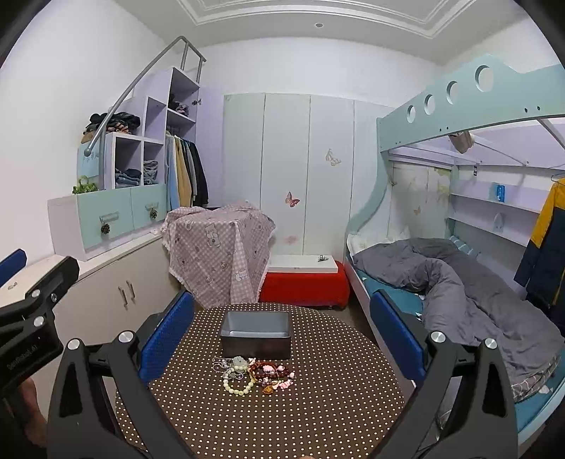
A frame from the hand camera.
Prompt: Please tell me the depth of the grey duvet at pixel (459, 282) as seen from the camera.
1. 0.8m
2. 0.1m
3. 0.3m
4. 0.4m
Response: 1

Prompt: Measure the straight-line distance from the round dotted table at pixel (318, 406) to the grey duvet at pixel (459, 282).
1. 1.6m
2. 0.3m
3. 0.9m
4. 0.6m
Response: 3

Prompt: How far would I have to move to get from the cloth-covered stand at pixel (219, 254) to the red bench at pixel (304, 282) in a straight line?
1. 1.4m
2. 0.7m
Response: 2

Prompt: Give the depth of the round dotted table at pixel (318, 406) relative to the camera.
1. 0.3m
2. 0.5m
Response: 1

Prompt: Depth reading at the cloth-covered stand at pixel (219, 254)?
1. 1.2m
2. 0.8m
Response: 1

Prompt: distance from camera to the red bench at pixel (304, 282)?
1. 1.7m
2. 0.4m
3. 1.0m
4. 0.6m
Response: 1

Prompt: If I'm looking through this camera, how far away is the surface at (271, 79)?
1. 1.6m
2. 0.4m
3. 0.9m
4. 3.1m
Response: 1

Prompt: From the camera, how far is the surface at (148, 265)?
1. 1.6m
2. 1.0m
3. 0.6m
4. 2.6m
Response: 2

